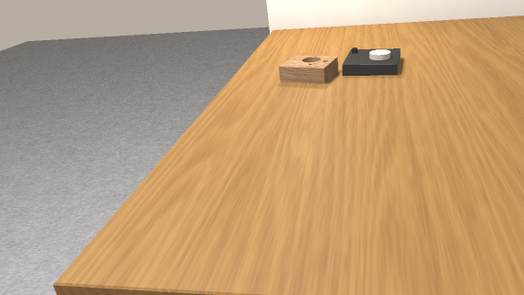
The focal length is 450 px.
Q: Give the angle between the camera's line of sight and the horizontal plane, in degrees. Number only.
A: 26
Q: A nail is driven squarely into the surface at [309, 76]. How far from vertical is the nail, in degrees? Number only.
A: 90
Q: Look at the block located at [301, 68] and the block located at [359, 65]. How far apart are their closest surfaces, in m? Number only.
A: 0.014
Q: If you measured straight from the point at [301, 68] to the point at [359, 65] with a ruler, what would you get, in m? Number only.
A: 0.126
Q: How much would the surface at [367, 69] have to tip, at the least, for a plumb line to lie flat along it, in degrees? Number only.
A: 2
